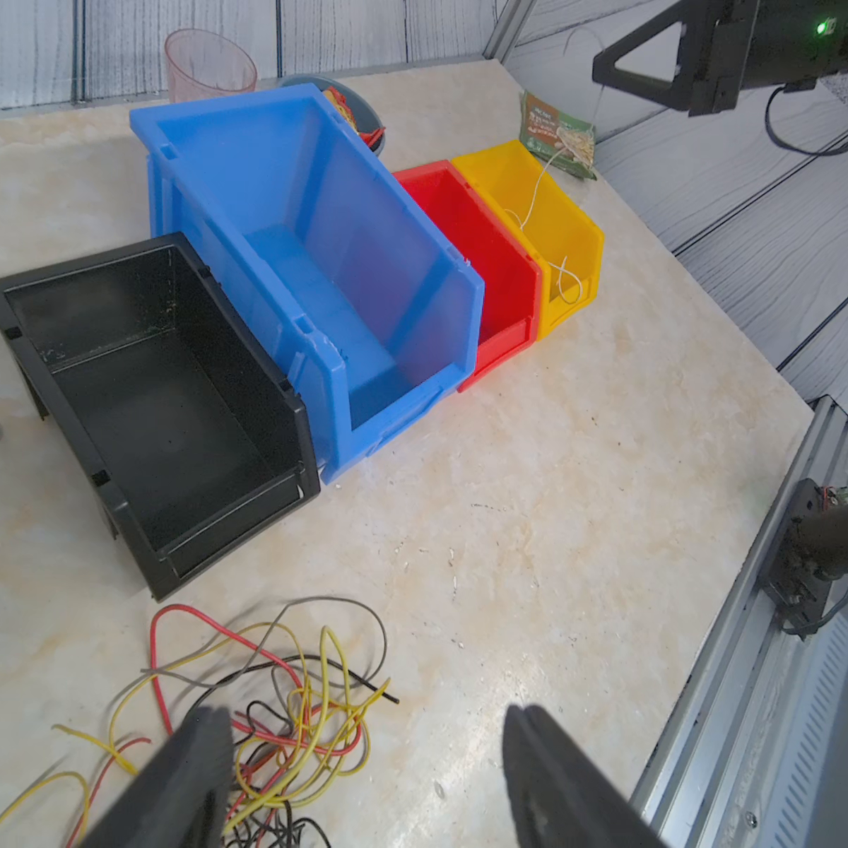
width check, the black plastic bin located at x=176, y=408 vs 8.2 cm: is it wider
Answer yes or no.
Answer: Yes.
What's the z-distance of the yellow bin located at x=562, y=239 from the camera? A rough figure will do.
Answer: Approx. 50 cm.
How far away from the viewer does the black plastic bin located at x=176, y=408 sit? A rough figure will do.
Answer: Approx. 33 cm.
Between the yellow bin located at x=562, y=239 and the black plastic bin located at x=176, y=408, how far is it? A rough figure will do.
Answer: Approx. 43 cm.
